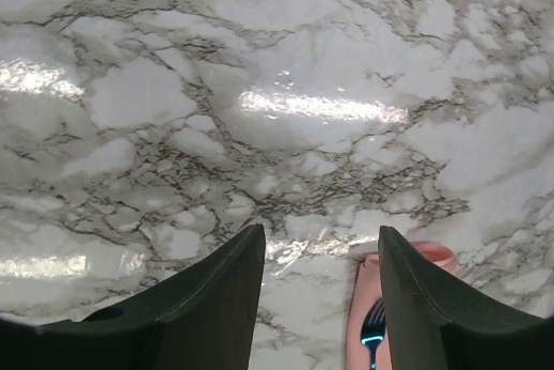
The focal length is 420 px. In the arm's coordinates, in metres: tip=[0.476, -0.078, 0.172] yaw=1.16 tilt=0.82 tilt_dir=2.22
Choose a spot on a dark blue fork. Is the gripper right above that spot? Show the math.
Dark blue fork: pixel (373, 332)
Going straight down, the gripper lands at: (222, 174)
Error right in the image: about 0.117 m
Error up in the image: about -0.143 m
Image right, in the arm's axes = (cos(yaw), sin(yaw)) = (cos(1.16), sin(1.16)) = (0.399, 0.917)
Image up, in the arm's axes = (-sin(yaw), cos(yaw)) = (-0.917, 0.399)
Move = error right * image right + error up * image up = 0.117 * (0.399, 0.917) + (-0.143) * (-0.917, 0.399) = (0.178, 0.050) m
Goal = tip + move = (0.476, -0.078) + (0.178, 0.050) = (0.654, -0.028) m
Distance to move = sqrt(0.178^2 + 0.050^2) = 0.185 m
Lined up (within 0.02 m)? 0.185 >= 0.02, so no
